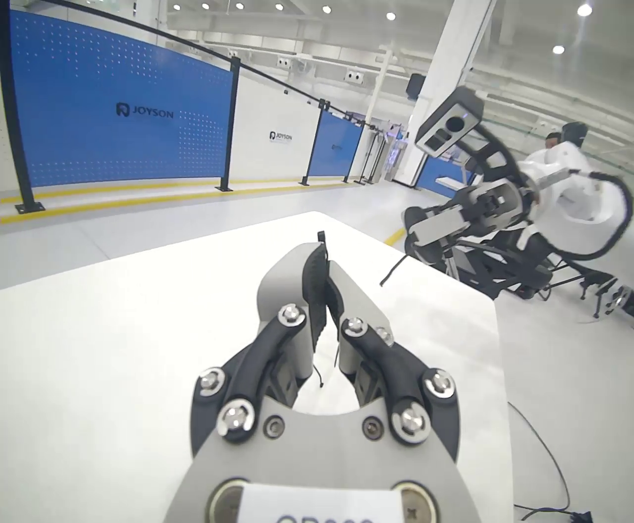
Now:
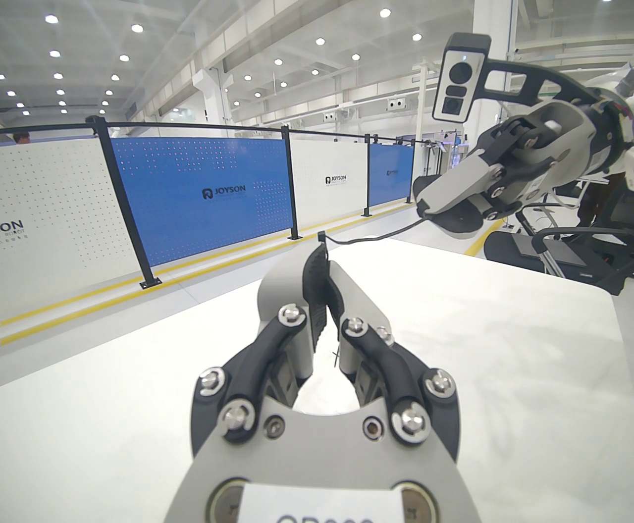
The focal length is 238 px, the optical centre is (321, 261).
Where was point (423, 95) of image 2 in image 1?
[381, 79]
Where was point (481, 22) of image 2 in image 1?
[451, 31]
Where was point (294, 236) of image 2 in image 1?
[223, 188]
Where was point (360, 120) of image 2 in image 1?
[315, 79]
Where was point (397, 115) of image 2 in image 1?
[352, 89]
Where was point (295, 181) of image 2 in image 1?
[236, 126]
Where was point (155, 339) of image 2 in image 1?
[64, 296]
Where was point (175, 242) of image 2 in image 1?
[66, 161]
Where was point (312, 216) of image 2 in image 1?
[247, 170]
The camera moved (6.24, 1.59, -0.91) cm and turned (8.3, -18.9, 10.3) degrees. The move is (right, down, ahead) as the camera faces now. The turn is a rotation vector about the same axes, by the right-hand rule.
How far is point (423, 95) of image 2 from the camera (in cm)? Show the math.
Same point in image 1: (381, 79)
Lens distortion: too large to triangulate
Depth ≈ 414.5 cm
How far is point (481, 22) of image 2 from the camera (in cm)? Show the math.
Same point in image 1: (451, 31)
Lens distortion: too large to triangulate
Depth ≈ 301.7 cm
